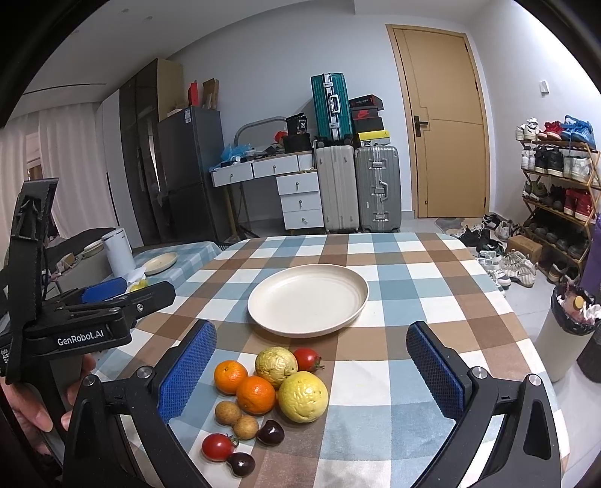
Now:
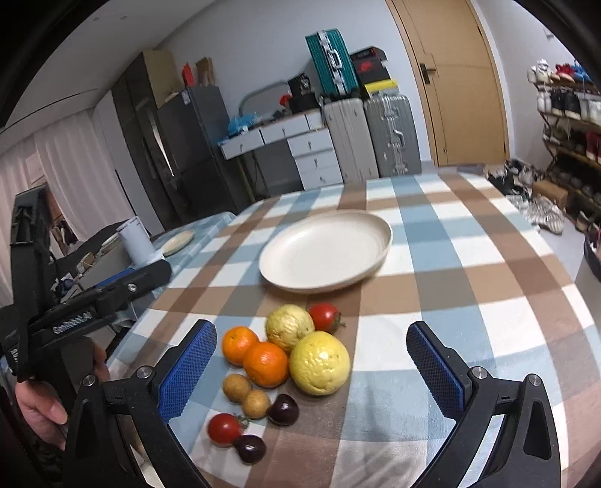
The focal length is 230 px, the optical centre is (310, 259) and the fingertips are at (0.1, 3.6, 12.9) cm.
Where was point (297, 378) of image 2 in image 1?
[285, 407]
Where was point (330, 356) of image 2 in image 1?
[313, 391]
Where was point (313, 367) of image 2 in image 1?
[299, 399]
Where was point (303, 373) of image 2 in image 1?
[291, 403]
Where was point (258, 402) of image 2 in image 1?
[249, 425]
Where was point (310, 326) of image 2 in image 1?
[295, 366]
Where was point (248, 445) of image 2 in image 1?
[240, 460]
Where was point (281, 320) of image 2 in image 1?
[272, 359]
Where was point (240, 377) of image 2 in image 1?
[232, 404]
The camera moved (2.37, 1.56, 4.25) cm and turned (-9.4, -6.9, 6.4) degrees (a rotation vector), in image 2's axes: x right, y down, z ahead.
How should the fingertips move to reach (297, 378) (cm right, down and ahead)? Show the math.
Same point in image 1: (285, 407)
Lens distortion: large, but it mostly cancels out here
With the camera's turn undone = (285, 407) rotated by (9.4, 6.9, -6.4) degrees = (327, 358)
Shift in x = 327 - 297 = 30 px
Pixels from centre = 327 - 310 = 17 px
Depth = (focal length * move right - pixels from centre * move ahead) / shift = (230 * 2.37 - 17 * 4.25) / 30 = (545.1 - 72.25) / 30 = 472.85 / 30 = 15.8 cm
Right of the camera: about -1.0 cm
Down from the camera: about 9.0 cm
Offset = (right, down, depth) - fingertips = (-1.0, 9.0, 15.8) - (0.1, 3.6, 12.9) = (-1.1, 5.4, 2.9) cm
Would the fingertips close on that exact spot? no
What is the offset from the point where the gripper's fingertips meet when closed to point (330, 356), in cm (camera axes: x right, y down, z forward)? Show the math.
Same point in image 1: (313, 391)
Lens distortion: too large to triangulate
Depth: about 16.3 cm
Right of the camera: about 1.5 cm
Down from the camera: about 7.3 cm
Offset = (right, down, depth) - fingertips = (1.5, 7.3, 16.3) - (0.1, 3.6, 12.9) = (1.4, 3.7, 3.4) cm
Would the fingertips close on that exact spot? no
